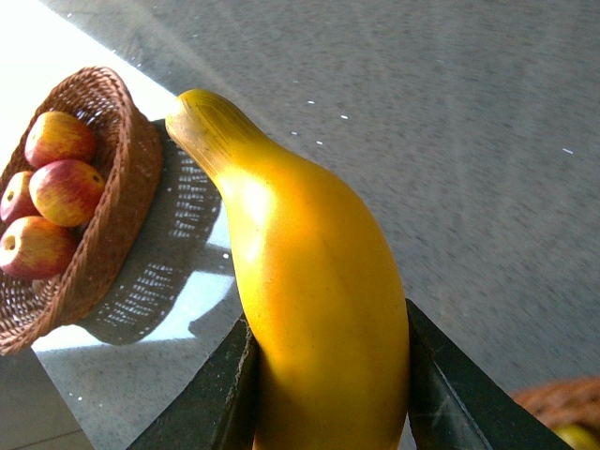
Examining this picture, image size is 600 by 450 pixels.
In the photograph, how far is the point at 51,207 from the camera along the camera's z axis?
0.389 metres

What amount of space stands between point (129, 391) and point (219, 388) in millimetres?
394

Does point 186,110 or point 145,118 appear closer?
point 186,110

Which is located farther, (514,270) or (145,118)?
(145,118)

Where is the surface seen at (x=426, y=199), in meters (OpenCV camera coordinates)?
(0.099, -0.024, 0.292)

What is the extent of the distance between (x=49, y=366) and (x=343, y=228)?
1.726ft

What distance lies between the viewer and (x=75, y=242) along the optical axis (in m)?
0.431

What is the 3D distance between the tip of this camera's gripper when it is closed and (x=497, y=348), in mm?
205

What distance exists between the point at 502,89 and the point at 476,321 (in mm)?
176

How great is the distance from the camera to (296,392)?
75mm

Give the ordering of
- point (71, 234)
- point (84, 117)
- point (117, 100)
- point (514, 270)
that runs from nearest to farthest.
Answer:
point (514, 270) → point (117, 100) → point (71, 234) → point (84, 117)

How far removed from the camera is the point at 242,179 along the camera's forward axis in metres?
0.090

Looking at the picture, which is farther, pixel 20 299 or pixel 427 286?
pixel 20 299

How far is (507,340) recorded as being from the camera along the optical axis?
249mm

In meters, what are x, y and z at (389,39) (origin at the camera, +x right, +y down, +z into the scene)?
(0.081, -0.171, 0.335)

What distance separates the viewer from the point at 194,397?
0.065 metres

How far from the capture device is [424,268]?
28.3 centimetres

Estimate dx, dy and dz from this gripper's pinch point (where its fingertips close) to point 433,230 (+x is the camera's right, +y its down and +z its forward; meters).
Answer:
(0.094, -0.022, 0.185)

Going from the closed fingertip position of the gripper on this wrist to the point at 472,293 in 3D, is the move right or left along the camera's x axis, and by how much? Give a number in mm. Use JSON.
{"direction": "right", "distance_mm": 115}

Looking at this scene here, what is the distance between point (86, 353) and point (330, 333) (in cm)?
45.8

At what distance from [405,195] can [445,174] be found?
0.034 meters

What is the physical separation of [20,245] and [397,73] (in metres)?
0.423

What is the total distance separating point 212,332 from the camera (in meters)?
0.360

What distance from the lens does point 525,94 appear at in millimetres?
275

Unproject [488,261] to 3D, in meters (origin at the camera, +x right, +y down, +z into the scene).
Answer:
(0.134, 0.023, 0.264)

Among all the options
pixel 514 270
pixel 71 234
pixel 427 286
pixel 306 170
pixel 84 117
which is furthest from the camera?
pixel 84 117

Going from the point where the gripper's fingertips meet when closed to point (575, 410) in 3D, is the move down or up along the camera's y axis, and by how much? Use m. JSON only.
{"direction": "down", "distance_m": 0.064}
